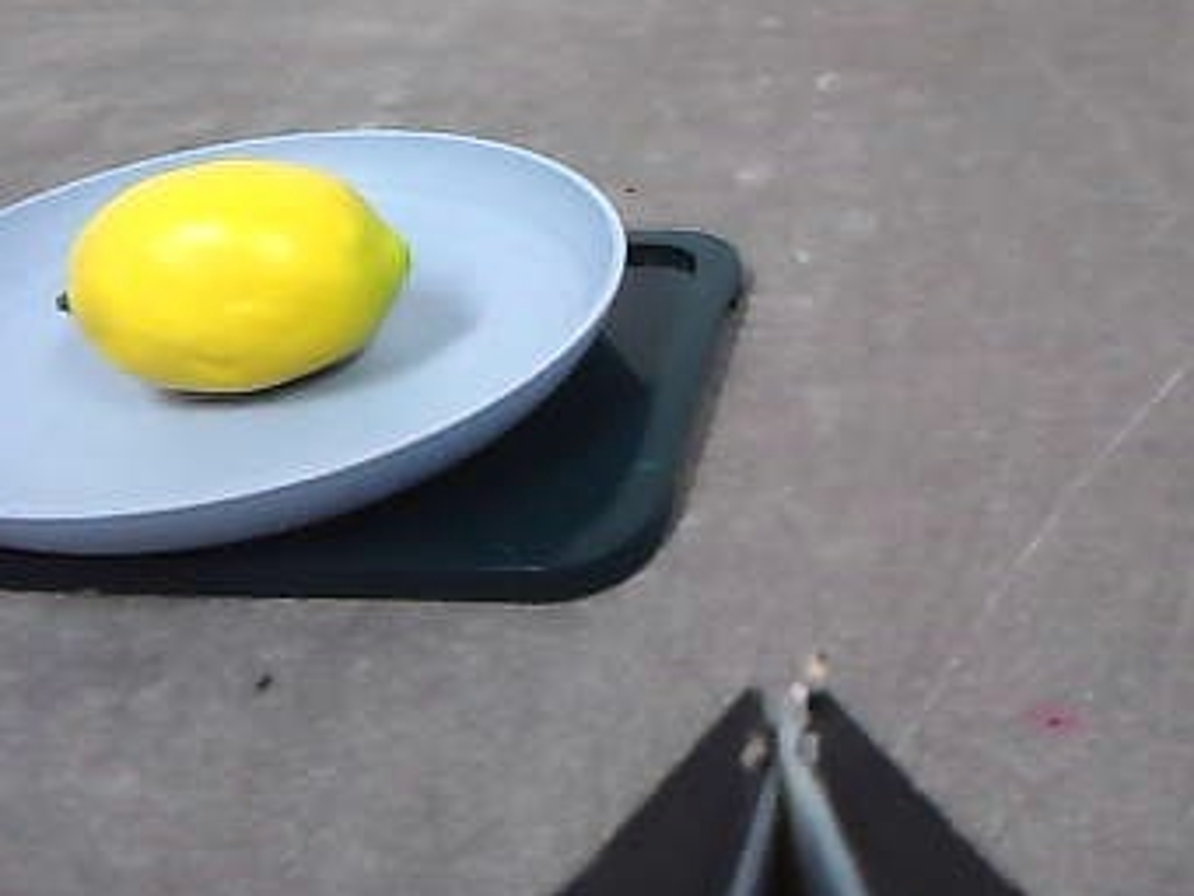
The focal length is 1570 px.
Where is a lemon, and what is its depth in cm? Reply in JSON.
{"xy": [232, 274], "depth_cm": 37.2}
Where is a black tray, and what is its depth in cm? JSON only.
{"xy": [551, 516], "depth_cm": 35.9}
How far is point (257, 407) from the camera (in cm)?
39.8
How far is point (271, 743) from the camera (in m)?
0.312
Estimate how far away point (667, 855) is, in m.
0.098
